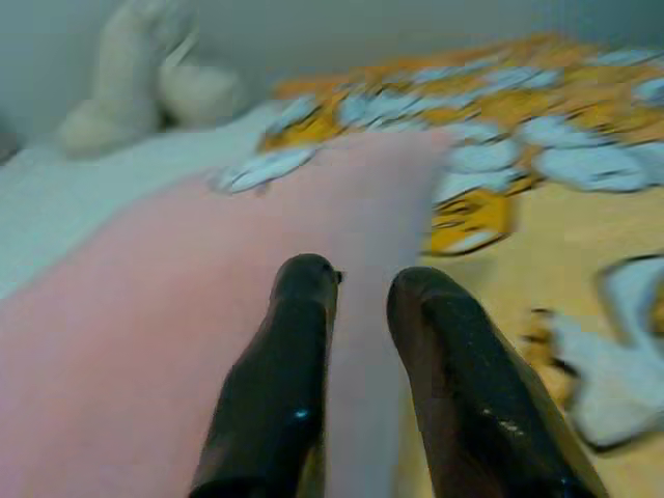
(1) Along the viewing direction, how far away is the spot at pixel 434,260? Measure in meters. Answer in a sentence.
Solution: From the lens, the spot at pixel 434,260 is about 0.366 meters away.
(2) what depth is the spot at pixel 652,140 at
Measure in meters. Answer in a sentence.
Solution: The distance from the camera to the spot at pixel 652,140 is 0.475 meters.
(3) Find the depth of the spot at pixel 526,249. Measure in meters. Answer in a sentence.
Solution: The distance from the camera to the spot at pixel 526,249 comes out to 0.352 meters.
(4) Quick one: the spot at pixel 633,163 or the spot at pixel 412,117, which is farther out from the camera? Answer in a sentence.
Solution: From the camera's viewpoint, the farther of the spot at pixel 412,117 and the spot at pixel 633,163 is the spot at pixel 412,117.
